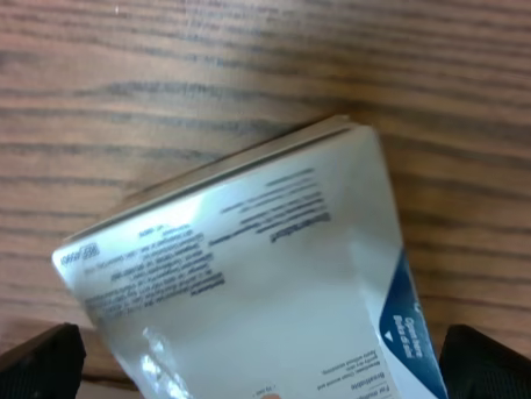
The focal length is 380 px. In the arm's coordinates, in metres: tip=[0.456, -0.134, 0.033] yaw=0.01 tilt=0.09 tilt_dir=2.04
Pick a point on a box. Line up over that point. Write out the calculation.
Box: at (238, 280)
Spot straight below the gripper: (256, 346)
Gap right in the image ≈ -0.004 m
Gap up in the image ≈ 0.021 m
Image right, in the arm's axes = (cos(yaw), sin(yaw)) = (cos(0.01), sin(0.01)) = (1.000, 0.010)
Image up, in the arm's axes = (-sin(yaw), cos(yaw)) = (-0.010, 1.000)
Move = gap right × image right + gap up × image up = -0.004 × (1.000, 0.010) + 0.021 × (-0.010, 1.000) = (-0.004, 0.021) m
Goal = tip + move = (0.456, -0.134) + (-0.004, 0.021) = (0.452, -0.113) m
Length of the move = √((-0.004)² + 0.021²) = 0.021 m
Lined up to begin with (within 0.02 m)? 0.021 ≥ 0.02, so no
